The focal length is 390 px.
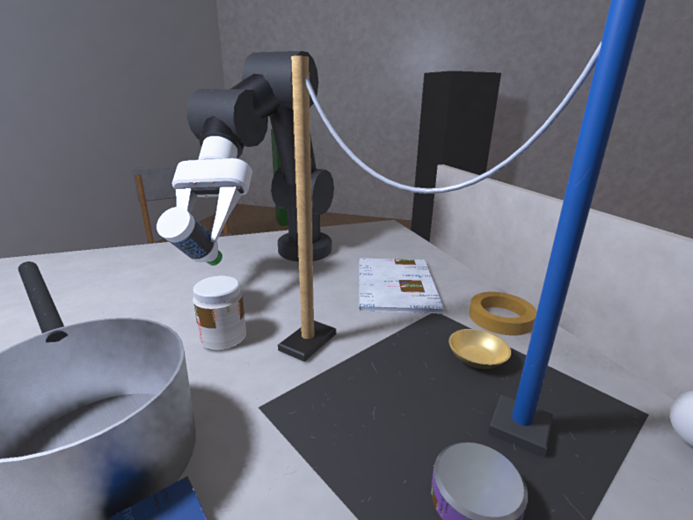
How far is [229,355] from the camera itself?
589mm

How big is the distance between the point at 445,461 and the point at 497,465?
50mm

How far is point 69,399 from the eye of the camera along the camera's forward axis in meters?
0.47

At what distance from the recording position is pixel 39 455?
0.955 feet

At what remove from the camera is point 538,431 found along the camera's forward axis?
0.44m

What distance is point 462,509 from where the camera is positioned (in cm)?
34.1

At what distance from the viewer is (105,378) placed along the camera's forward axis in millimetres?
489

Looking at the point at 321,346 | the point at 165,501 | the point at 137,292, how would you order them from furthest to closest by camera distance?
the point at 137,292
the point at 321,346
the point at 165,501

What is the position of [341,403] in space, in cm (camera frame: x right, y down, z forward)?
(-0.6, 18.4, 50.0)

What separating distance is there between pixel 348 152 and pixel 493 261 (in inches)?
27.67

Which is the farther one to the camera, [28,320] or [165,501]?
[28,320]

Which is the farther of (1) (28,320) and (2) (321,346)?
(1) (28,320)

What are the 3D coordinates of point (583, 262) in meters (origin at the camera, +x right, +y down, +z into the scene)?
(0.477, 0.005, 0.782)

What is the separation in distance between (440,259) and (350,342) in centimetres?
41.2

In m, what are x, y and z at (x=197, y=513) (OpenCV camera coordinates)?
(-0.130, 0.220, 0.339)

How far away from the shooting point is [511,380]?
0.55m

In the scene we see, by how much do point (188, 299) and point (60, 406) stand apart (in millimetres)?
298

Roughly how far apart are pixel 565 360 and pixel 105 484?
595mm

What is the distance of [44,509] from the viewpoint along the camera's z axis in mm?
311

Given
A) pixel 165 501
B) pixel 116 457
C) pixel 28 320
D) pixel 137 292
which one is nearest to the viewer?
pixel 116 457

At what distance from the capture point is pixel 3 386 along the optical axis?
40.6 centimetres

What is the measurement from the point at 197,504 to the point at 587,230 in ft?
2.58
